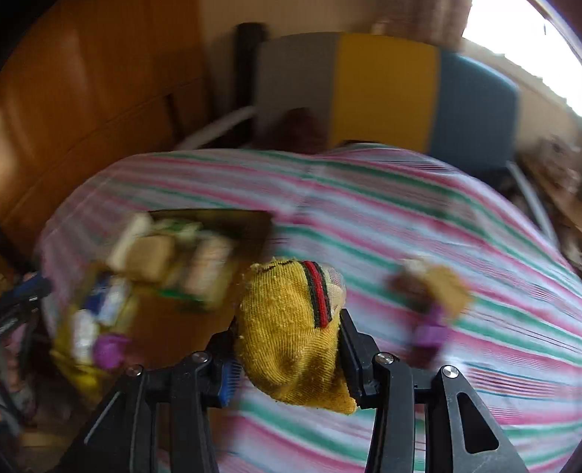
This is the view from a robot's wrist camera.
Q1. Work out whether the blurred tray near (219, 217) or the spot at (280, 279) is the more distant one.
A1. the blurred tray near (219, 217)

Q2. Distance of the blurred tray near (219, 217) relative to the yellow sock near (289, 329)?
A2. 247 mm

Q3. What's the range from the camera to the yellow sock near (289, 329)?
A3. 83 mm

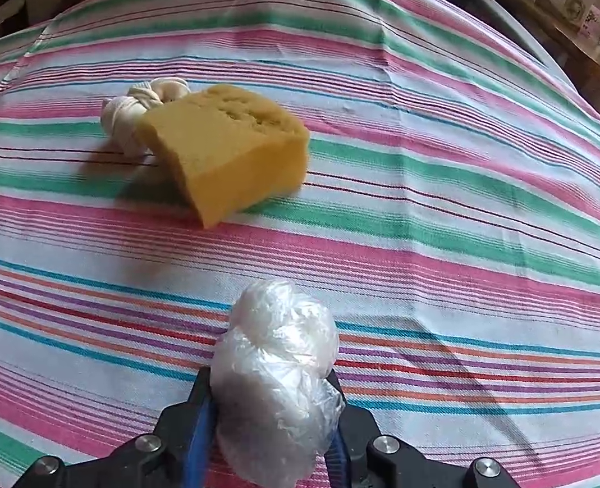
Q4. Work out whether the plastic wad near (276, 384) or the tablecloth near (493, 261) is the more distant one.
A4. the tablecloth

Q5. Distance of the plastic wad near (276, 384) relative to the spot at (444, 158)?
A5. 168 mm

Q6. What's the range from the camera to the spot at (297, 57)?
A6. 228 mm

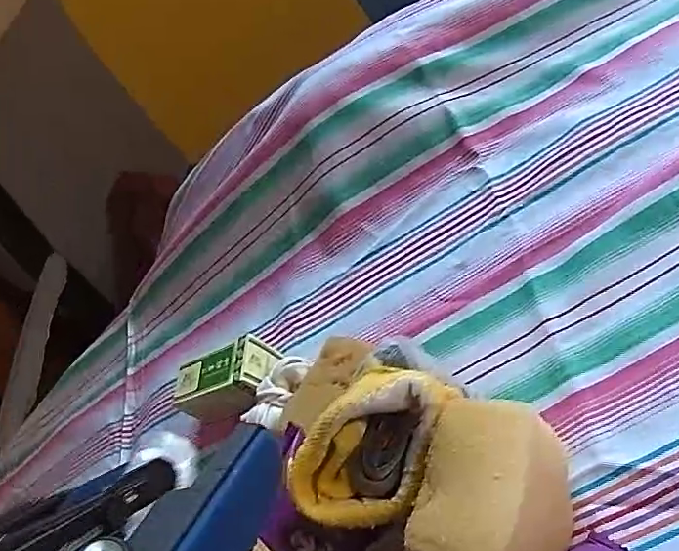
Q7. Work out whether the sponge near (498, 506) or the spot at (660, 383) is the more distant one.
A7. the spot at (660, 383)

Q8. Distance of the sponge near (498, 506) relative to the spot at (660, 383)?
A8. 91 mm

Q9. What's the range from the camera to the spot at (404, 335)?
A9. 303 mm

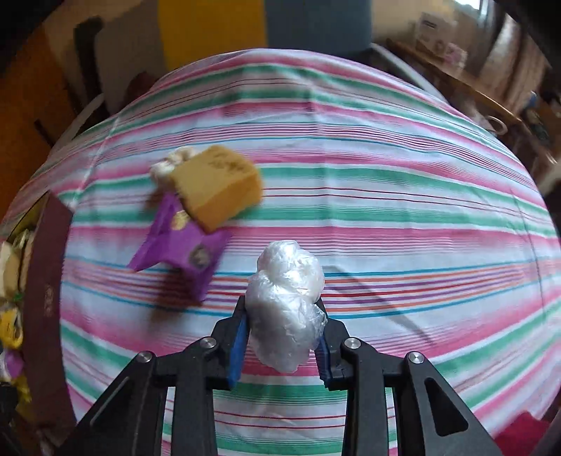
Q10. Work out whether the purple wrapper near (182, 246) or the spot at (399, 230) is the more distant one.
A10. the spot at (399, 230)

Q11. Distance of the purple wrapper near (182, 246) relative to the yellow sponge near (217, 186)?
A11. 50 mm

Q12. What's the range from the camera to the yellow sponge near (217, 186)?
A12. 145 mm

